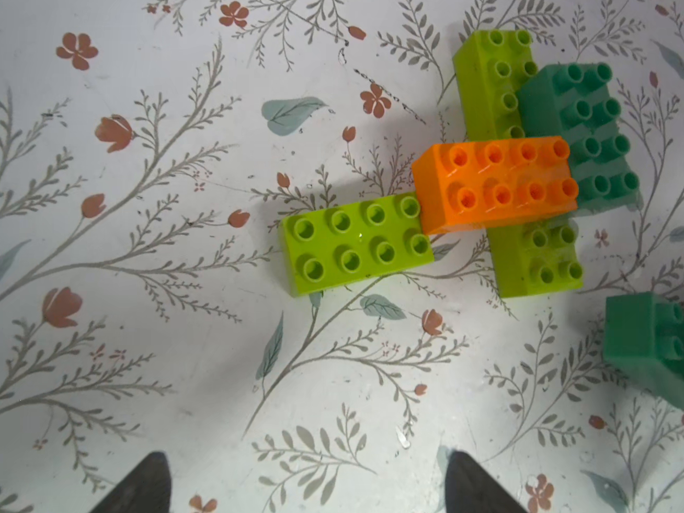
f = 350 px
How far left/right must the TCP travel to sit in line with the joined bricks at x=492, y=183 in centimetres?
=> right 7.8
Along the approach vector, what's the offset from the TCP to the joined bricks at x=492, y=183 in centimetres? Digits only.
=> 9.1
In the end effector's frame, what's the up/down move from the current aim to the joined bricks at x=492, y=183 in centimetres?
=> up 5.1
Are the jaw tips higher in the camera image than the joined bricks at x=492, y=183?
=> no
